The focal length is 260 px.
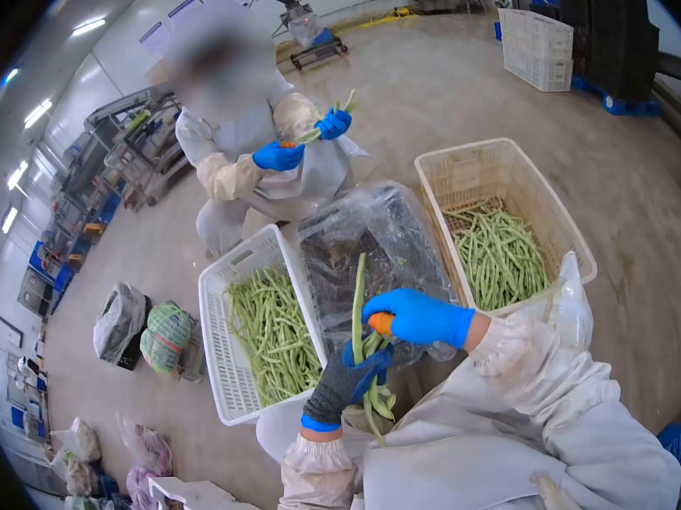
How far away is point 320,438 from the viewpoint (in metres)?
0.285

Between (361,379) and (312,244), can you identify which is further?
(312,244)

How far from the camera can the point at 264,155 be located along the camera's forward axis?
0.671m

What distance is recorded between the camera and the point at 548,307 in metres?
0.349

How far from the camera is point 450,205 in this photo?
1.069 metres

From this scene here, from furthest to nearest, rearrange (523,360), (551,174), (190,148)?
1. (551,174)
2. (190,148)
3. (523,360)

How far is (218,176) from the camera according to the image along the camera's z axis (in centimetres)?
76.4

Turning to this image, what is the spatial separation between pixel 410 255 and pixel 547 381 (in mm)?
627

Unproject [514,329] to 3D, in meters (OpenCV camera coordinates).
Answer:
(0.194, 0.082, 0.239)

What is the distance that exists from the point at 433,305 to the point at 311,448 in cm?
24.9

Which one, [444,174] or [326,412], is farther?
[444,174]

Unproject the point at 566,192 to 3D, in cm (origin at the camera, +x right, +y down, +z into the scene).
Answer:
(118.8, -36.2, 98.2)

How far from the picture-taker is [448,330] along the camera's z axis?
27.2cm

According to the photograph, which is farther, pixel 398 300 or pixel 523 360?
pixel 398 300

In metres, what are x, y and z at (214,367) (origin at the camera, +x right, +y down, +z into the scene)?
(-0.431, 0.367, 0.748)

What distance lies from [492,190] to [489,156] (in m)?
0.212

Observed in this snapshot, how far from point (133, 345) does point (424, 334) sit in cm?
216.3

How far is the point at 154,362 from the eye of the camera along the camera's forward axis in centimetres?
96.2

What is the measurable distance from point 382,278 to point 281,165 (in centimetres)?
50.2

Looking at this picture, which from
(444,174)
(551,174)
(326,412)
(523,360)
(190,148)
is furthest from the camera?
(551,174)

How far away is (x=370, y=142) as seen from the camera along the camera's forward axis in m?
1.608

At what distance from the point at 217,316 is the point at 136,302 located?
1003mm

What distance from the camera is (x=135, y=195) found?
2.997m
